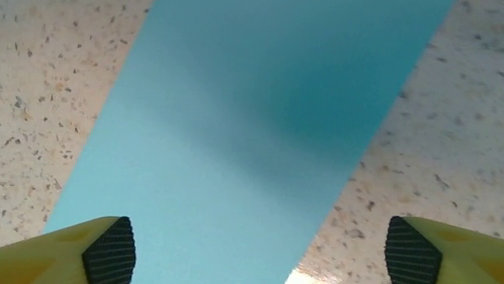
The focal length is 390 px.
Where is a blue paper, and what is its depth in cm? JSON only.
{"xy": [297, 9], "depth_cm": 14.1}
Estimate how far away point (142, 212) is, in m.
0.15
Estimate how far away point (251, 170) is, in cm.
14.7
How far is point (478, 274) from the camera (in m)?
0.06
